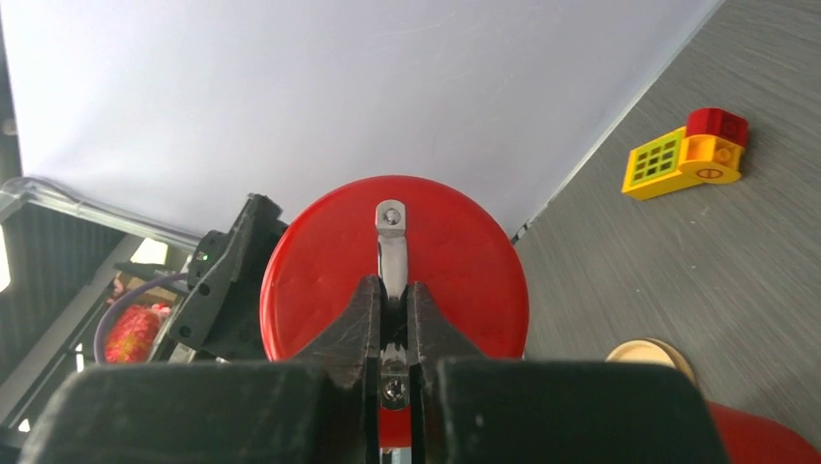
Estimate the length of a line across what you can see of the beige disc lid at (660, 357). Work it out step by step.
True size: about 7.9 cm
Opposite edges: (617, 346), (689, 365)
Size in the image = sqrt((689 - 617)^2 + (365 - 346)^2) = 74 px
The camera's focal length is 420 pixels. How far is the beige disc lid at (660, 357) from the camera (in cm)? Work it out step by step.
Depth = focal length * true size / size in the image = 420 * 7.9 / 74 = 44.8 cm
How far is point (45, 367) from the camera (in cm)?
340.2
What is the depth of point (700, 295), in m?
0.447
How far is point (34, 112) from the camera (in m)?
0.749
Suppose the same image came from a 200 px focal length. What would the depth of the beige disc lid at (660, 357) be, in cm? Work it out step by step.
Depth = focal length * true size / size in the image = 200 * 7.9 / 74 = 21.4 cm
